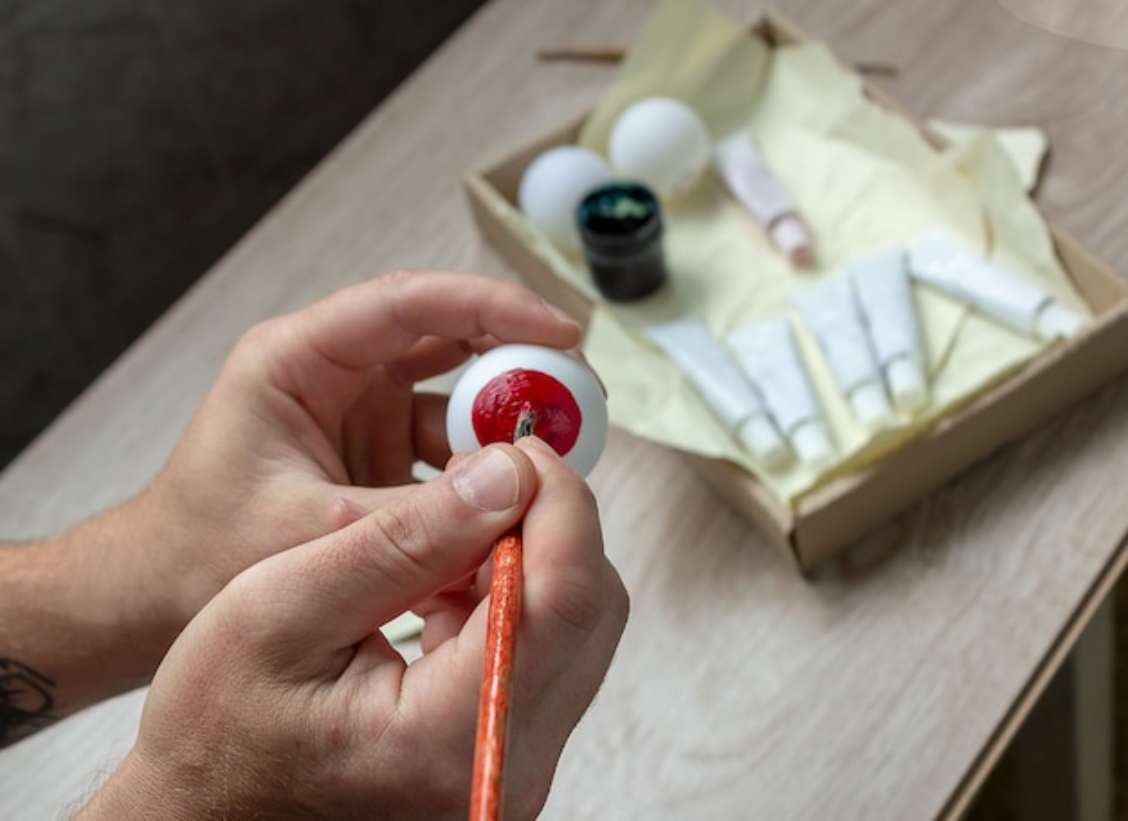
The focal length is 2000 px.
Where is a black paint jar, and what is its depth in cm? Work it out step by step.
Position in the image: (622, 240)
Edge pixels: (613, 182), (633, 297)
Size in pixels = sqrt((633 - 613)^2 + (297 - 182)^2) = 117 px
True size ≈ 4.2 cm
Depth = focal length * true size / size in pixels = 2000 * 4.2 / 117 = 71.8 cm
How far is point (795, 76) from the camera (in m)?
0.778
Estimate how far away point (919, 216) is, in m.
0.724
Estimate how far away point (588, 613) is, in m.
0.462
